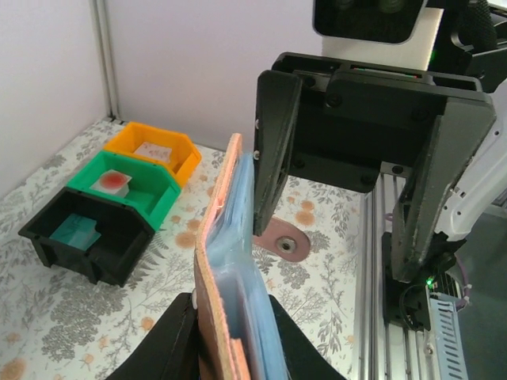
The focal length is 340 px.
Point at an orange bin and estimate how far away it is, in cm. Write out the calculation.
Location: (139, 138)
Endpoints: (121, 130), (195, 167)
Apparent size = √((195 - 121)² + (167 - 130)²) = 83 px
Real size ≈ 18.4 cm
Depth = focal length × real size / apparent size = 340 × 18.4 / 83 = 75.4 cm
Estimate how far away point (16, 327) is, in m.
0.504
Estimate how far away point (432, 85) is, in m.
0.157
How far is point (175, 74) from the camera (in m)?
0.855
